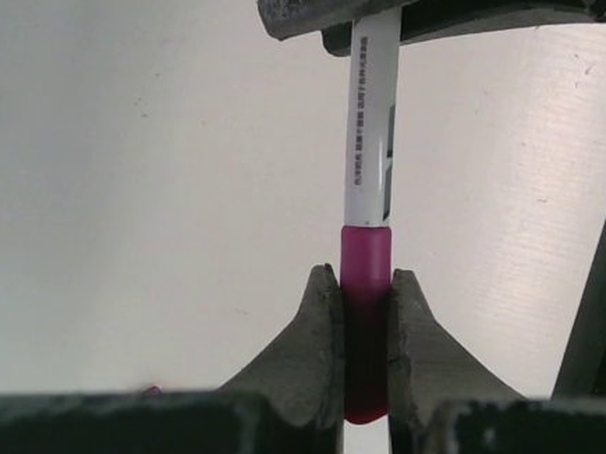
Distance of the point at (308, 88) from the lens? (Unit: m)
0.316 meters.
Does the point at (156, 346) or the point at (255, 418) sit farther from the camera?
The point at (156, 346).
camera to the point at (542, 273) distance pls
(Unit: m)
0.333 meters.
